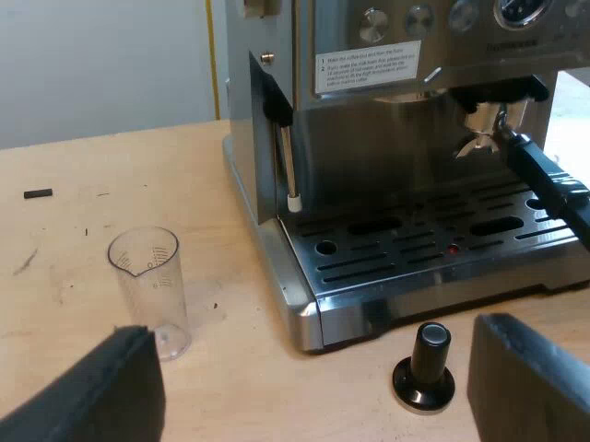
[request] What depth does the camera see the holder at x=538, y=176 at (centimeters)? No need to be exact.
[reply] 42
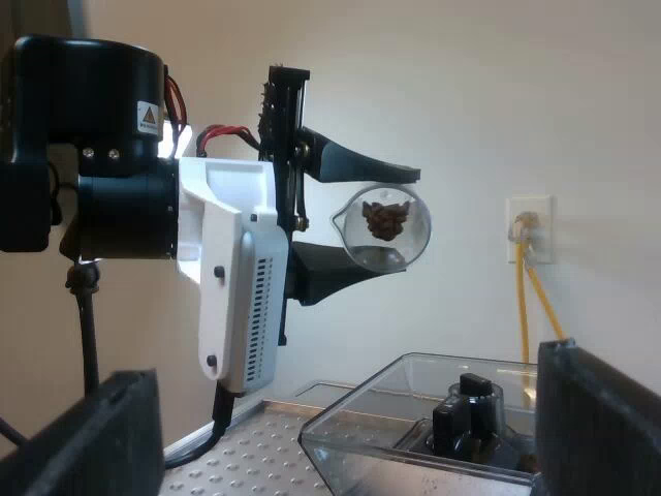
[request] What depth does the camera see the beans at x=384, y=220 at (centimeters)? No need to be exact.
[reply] 39
